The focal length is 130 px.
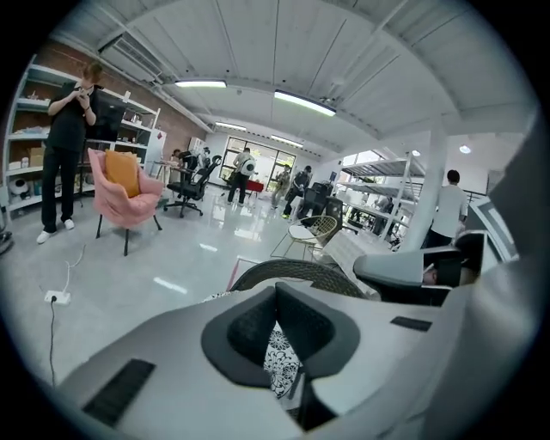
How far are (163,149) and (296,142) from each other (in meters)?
4.426

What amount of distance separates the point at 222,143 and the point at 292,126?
2894 mm

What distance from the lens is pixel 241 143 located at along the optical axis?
460.0cm

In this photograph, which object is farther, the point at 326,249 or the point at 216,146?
the point at 216,146

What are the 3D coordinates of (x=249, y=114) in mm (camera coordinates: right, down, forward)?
(-732, -3253, 3399)

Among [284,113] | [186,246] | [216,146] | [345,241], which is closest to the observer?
[345,241]

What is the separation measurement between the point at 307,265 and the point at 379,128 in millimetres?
3471

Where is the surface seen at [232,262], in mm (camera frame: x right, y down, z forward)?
(-425, 464, 1287)

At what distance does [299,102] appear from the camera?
1854mm

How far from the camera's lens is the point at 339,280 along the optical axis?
0.395 m

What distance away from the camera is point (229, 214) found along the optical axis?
2629 millimetres

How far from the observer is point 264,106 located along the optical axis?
278.7 centimetres

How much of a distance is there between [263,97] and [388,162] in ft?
9.803

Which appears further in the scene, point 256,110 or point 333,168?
point 333,168

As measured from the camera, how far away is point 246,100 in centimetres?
261.4

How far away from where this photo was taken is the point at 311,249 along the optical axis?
7.053 ft

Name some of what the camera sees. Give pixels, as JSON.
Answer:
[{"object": "cushion", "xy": [283, 365]}]

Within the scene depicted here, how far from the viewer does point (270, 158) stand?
4.814 m
